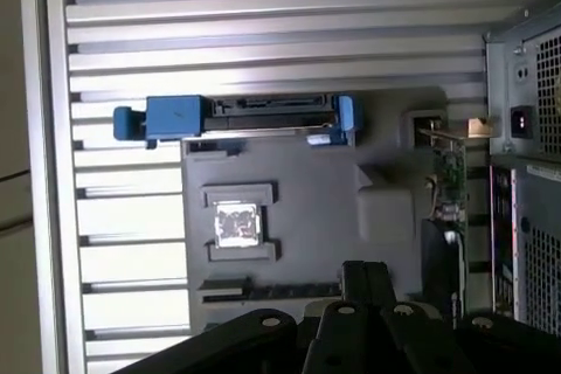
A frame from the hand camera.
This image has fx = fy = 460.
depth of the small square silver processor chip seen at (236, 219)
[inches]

14.1

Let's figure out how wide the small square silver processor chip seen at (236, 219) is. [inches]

1.4

